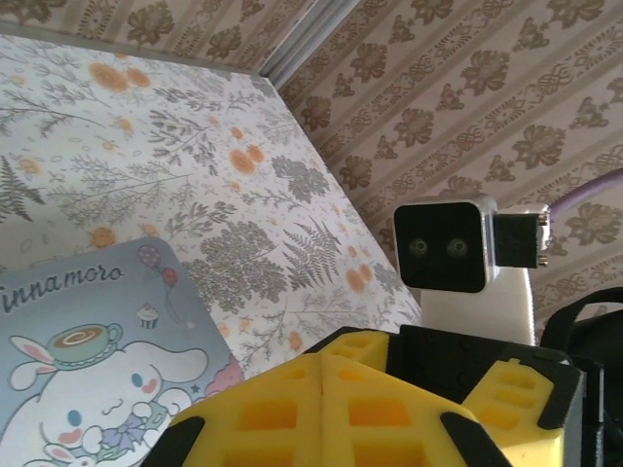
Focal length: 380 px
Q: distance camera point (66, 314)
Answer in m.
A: Close to 0.206 m.
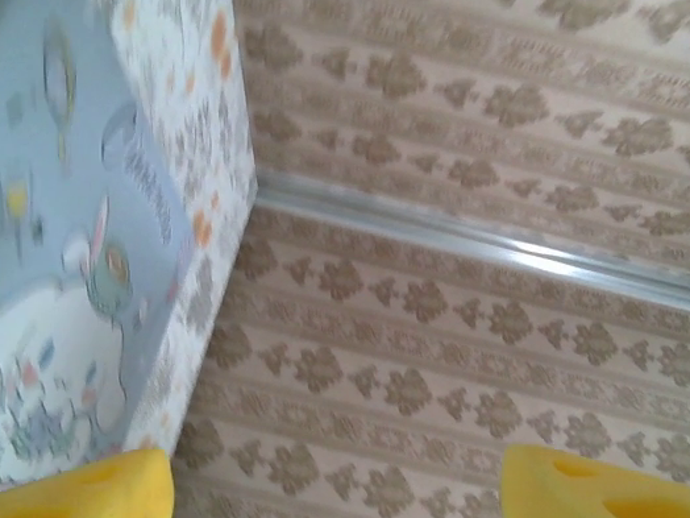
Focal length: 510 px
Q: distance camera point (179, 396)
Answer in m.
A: Close to 0.605 m.
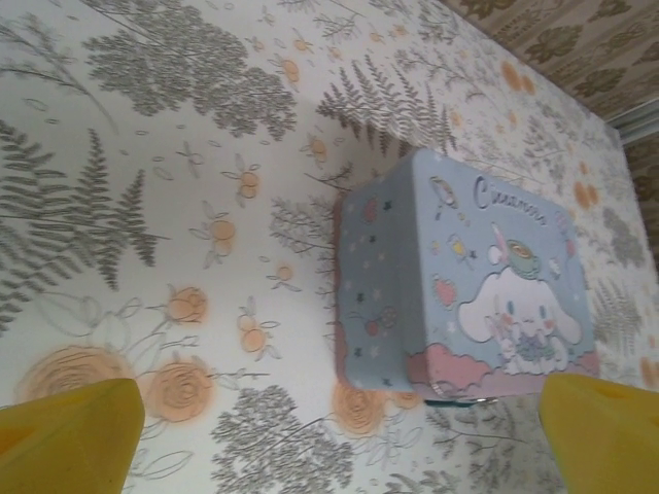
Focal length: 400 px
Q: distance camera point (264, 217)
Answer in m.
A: Close to 0.234 m.
